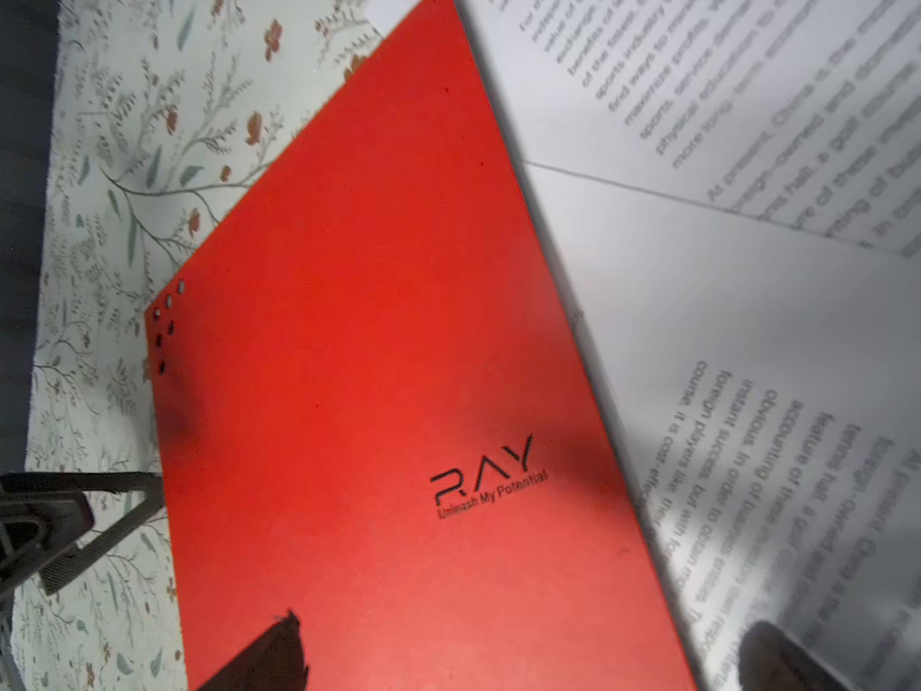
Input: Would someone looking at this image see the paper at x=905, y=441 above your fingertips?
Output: Yep.
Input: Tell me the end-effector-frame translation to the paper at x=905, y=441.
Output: 0.078 m right, 0.038 m up, 0.014 m forward.
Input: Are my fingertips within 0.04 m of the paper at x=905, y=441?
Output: Nope.
